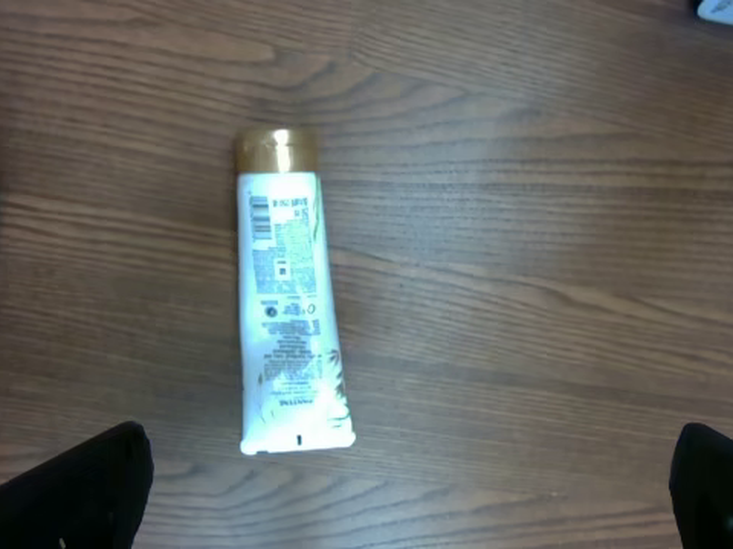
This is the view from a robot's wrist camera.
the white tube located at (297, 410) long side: 211 millimetres
